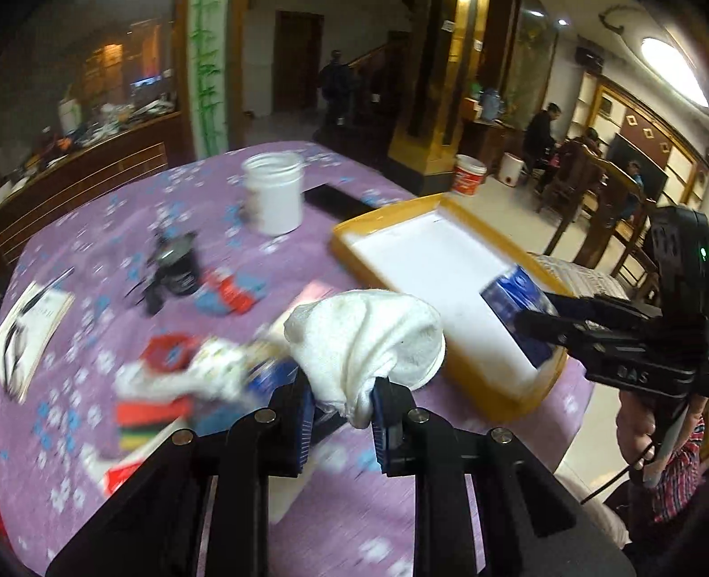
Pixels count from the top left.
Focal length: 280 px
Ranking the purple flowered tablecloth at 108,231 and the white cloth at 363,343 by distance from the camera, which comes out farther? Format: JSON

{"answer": "purple flowered tablecloth"}

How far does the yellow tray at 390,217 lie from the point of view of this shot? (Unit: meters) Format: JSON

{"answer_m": 0.40}

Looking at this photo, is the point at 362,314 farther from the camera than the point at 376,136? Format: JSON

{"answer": false}

